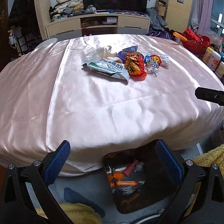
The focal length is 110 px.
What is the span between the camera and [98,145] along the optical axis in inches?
5.98

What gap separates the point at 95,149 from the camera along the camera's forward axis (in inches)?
6.15

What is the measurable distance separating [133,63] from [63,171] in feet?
1.145

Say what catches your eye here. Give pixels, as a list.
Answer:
- bin [157,194]

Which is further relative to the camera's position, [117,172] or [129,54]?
[117,172]

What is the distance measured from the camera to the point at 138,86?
21.5 centimetres

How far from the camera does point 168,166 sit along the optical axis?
75 mm

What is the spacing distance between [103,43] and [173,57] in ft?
0.915

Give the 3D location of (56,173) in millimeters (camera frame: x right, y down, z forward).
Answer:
(-49, 54, 72)

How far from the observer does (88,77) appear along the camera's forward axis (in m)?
0.229

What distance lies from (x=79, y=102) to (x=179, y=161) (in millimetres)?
174

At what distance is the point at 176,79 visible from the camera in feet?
0.791

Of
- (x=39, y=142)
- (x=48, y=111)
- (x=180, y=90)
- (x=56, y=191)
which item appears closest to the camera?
(x=39, y=142)

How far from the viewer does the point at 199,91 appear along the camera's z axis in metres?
0.119

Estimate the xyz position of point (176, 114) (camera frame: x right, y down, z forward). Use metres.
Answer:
(0.123, 0.005, 0.177)

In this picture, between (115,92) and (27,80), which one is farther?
(27,80)

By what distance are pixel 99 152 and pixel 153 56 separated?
276mm

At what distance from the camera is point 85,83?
0.216 meters
